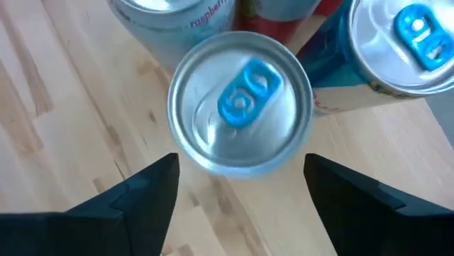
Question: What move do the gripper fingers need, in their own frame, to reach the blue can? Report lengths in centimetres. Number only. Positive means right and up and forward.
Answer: (+4.4, +5.0, -1.0)

